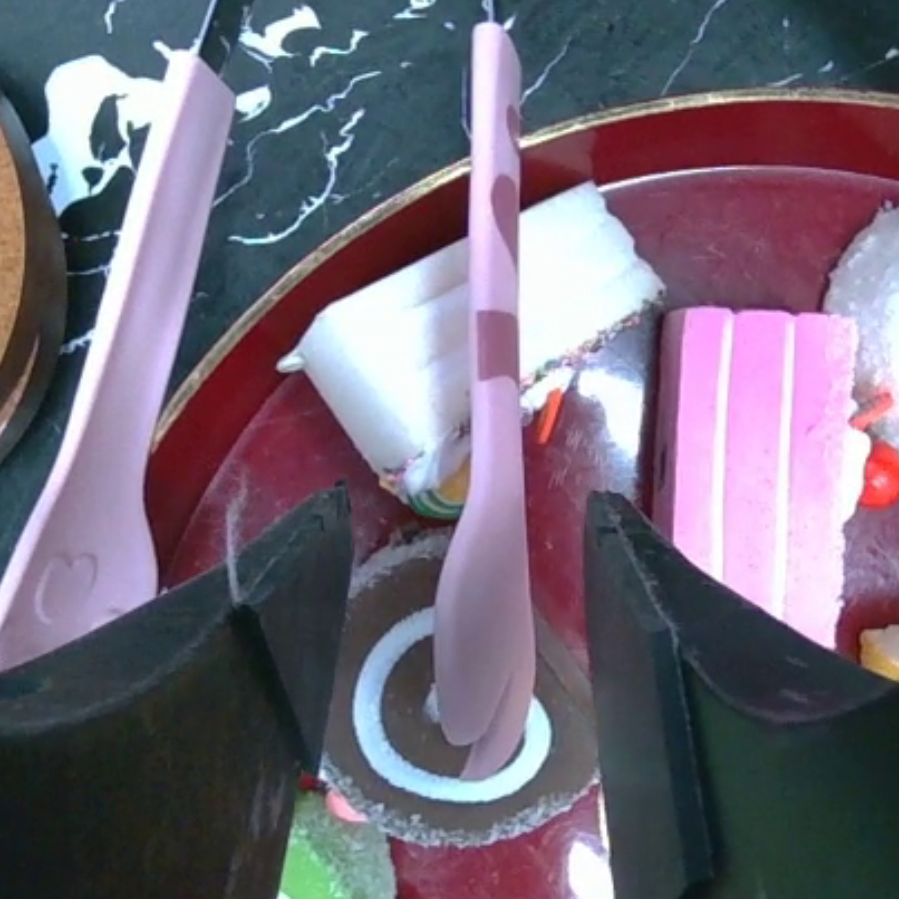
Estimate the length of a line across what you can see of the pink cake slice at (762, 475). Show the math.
Physical size ≈ 3.9 cm
Edge pixels: (656, 470), (859, 481)
Size in pixels = √((859 − 656)² + (481 − 470)²) = 203 px
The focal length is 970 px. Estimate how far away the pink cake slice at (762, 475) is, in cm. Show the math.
Distance from the camera = focal length × physical size / size in pixels = 970 × 3.9 / 203 = 18.6 cm
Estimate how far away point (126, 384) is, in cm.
17.3
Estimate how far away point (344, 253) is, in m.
0.186
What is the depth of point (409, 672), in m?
0.180
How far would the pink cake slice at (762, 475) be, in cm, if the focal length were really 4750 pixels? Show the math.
Distance from the camera = focal length × physical size / size in pixels = 4750 × 3.9 / 203 = 91.3 cm
